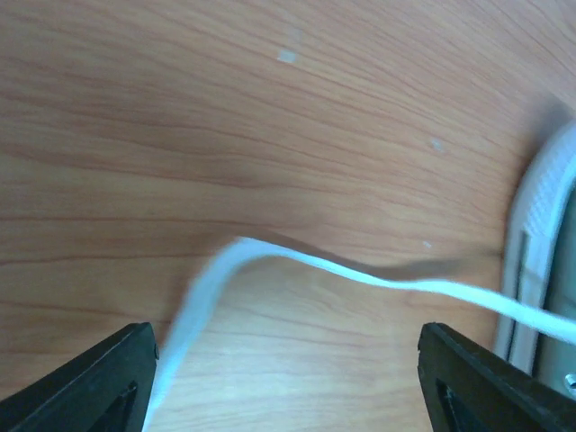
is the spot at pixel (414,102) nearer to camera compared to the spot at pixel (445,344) No.
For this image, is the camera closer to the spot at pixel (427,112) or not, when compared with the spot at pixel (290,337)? No.
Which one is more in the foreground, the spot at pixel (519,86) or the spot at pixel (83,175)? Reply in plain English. The spot at pixel (83,175), I think.
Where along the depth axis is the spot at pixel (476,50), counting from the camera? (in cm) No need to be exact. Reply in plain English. 19 cm.
